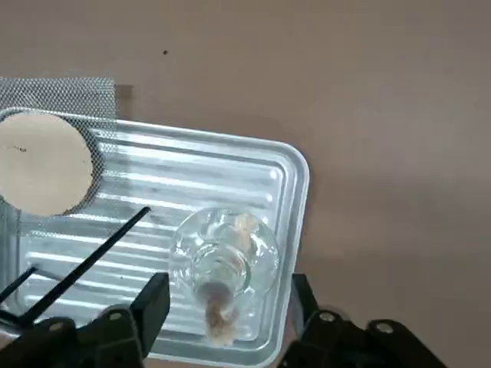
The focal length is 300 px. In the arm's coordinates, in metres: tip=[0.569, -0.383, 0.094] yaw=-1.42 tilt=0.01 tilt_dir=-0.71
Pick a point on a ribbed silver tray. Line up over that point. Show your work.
Ribbed silver tray: at (285, 178)
Going straight down, the gripper lands at: (231, 284)
Gap right in the picture ≈ 0.040 m
Gap up in the picture ≈ 0.048 m
Picture right, in the arm's axes = (cos(yaw), sin(yaw)) = (cos(-1.42), sin(-1.42)) = (0.150, -0.989)
Picture up, in the arm's axes = (-sin(yaw), cos(yaw)) = (0.989, 0.150)
Move = gap right × picture right + gap up × picture up = 0.040 × (0.150, -0.989) + 0.048 × (0.989, 0.150) = (0.053, -0.032) m
Goal = tip + move = (0.569, -0.383) + (0.053, -0.032) = (0.622, -0.415) m
Length of the move = √(0.053² + (-0.032)²) = 0.062 m
Lined up already (within 0.02 m)? 0.062 ≥ 0.02, so no
